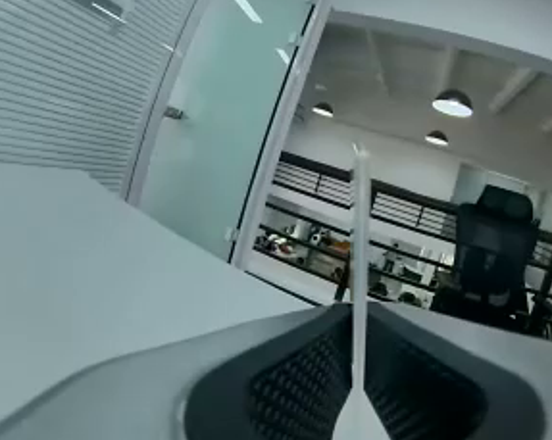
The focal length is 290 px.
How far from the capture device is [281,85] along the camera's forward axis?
1.829 metres

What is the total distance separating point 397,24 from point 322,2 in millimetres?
573

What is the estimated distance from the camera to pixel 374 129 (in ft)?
14.380

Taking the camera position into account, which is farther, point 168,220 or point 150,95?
point 168,220

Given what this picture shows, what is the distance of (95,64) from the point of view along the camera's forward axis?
798 mm

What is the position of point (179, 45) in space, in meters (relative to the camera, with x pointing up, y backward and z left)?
(0.635, -0.996, 0.397)

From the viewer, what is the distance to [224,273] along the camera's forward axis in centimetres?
56.1

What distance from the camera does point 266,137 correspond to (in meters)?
1.911

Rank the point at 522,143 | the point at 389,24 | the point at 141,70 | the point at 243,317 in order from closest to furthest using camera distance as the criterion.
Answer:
the point at 243,317, the point at 141,70, the point at 389,24, the point at 522,143

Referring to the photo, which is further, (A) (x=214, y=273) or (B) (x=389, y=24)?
(B) (x=389, y=24)

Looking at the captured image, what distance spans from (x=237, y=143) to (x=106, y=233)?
5.023 ft

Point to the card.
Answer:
(358,233)

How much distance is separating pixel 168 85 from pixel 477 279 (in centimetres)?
182.1

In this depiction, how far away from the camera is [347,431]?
0.265 metres

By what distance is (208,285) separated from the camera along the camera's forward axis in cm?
50.3

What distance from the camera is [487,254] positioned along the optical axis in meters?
1.386

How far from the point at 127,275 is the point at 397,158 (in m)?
4.539

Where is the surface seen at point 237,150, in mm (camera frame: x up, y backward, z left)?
(463, -1988, 272)
